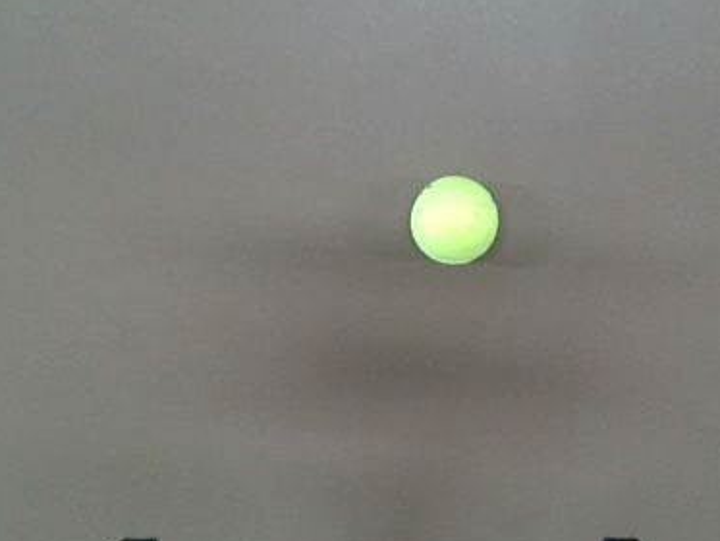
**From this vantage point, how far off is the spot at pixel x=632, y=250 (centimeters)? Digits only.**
56.6

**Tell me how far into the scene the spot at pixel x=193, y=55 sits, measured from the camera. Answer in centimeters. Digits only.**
58.1

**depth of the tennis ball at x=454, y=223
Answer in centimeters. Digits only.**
53.9

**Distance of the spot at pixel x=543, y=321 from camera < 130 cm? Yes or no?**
yes

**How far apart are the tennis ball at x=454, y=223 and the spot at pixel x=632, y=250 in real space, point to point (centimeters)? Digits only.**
14.7

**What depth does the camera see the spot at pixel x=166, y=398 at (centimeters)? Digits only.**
66.6

